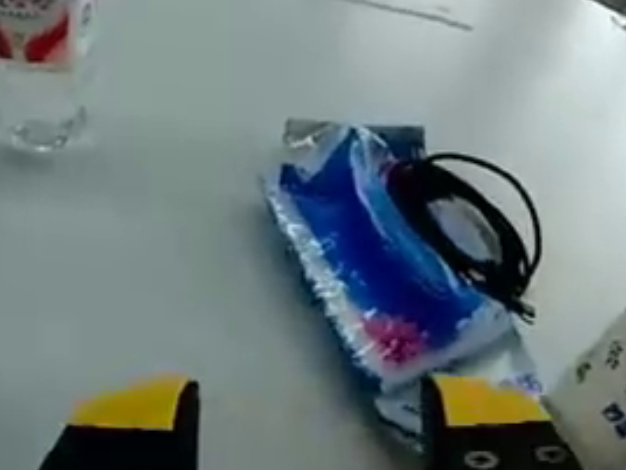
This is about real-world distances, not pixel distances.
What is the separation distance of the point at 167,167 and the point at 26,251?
97 mm

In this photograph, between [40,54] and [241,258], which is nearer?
[40,54]

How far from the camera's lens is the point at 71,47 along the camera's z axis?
0.201 metres

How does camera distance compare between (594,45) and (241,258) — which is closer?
(241,258)

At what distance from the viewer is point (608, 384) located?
6.52 inches

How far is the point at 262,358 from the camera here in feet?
0.719

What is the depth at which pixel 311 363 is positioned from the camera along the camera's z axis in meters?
0.226

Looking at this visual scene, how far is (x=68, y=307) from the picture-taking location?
201 millimetres

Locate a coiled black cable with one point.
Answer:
(477, 220)

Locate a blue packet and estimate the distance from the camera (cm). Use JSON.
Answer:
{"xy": [356, 253], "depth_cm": 24.6}

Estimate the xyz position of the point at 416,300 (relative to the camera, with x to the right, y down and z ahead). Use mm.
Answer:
(49, 32, 230)

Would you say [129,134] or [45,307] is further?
[129,134]

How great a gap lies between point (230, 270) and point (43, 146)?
4.96 inches

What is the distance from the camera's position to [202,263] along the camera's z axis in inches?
9.52

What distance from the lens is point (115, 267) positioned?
0.222m

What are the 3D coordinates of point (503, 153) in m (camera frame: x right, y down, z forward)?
(0.169, -0.069, 0.410)

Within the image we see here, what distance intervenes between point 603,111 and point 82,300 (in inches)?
26.78

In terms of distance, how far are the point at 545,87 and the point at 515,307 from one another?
1.414 ft

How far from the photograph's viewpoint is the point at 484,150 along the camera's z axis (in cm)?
40.4
